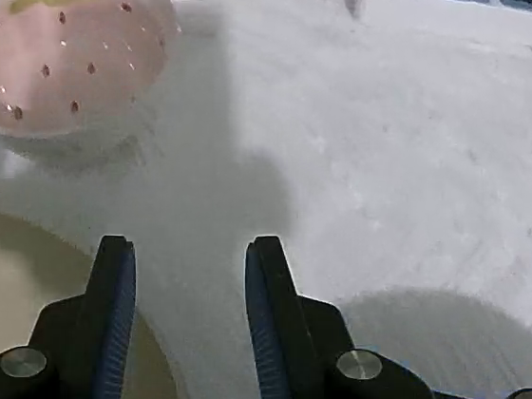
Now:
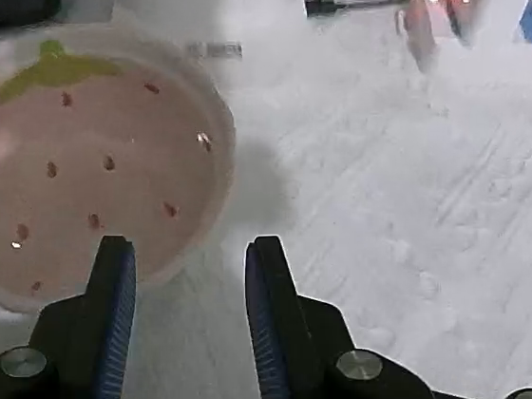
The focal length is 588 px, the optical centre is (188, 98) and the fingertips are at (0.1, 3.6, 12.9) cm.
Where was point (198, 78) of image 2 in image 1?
[162, 1]
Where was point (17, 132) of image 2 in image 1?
[21, 39]
